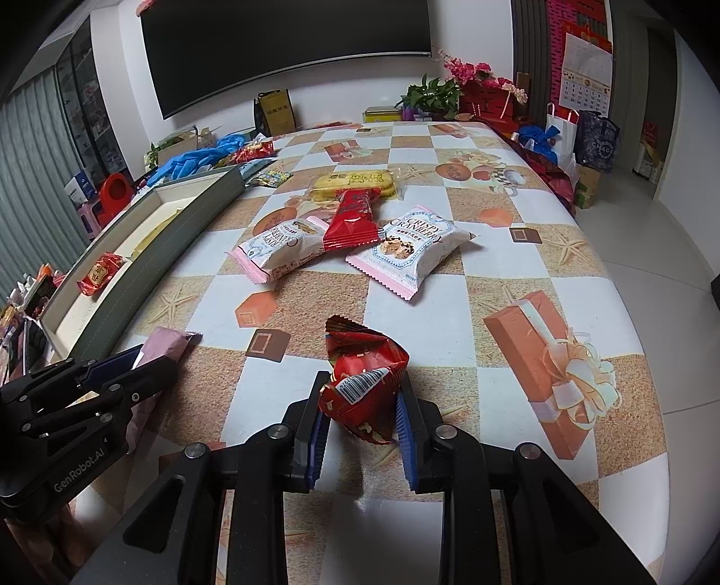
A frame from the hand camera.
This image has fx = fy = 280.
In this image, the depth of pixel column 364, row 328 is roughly 0.11 meters.
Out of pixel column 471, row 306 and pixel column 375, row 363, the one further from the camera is pixel column 471, row 306.
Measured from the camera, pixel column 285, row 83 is 1.20 meters away.
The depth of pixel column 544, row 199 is 0.22 meters.
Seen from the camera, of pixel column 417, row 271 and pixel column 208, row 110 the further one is pixel column 208, row 110.
